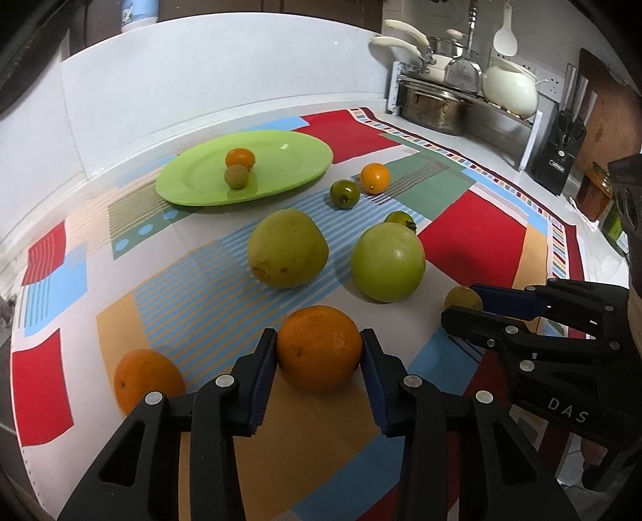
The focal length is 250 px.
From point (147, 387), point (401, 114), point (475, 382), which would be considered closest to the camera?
point (147, 387)

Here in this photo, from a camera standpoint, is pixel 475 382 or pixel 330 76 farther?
pixel 330 76

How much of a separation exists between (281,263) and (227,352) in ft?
0.198

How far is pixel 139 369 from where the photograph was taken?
0.086m

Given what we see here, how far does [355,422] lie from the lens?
0.107m

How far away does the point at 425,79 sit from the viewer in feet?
1.459

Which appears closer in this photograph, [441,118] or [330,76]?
[330,76]

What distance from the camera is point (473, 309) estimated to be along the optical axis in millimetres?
127

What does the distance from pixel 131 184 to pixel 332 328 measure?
1.125 feet

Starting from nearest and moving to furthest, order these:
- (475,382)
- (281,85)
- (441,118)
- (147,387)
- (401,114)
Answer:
1. (147,387)
2. (475,382)
3. (281,85)
4. (441,118)
5. (401,114)

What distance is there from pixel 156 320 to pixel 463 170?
442 mm

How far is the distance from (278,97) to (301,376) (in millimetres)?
474

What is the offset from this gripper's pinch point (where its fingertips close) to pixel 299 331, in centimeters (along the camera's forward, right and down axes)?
(-2.9, -0.8, -1.0)

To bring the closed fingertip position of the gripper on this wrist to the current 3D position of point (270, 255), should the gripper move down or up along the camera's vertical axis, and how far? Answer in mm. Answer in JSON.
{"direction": "up", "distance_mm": 44}

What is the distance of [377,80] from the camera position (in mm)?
500

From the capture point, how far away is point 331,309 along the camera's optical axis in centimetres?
11.1

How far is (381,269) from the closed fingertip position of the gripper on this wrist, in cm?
5.1

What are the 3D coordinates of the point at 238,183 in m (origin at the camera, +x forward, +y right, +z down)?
(0.233, -0.081, -0.091)

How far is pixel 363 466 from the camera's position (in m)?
0.091

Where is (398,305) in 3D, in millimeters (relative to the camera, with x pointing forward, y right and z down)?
(156, 53, 22)

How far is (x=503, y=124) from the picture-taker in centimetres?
48.3

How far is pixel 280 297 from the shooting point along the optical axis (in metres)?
0.157

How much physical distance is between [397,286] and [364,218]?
99 mm

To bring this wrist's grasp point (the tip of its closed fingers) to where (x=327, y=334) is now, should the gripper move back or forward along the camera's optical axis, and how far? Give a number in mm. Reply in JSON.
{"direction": "back", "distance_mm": 32}

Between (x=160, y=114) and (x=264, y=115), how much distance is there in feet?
0.611

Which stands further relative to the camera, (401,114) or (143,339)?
(401,114)

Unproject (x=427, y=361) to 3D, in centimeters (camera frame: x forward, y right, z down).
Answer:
(12.9, 6.5, 5.3)
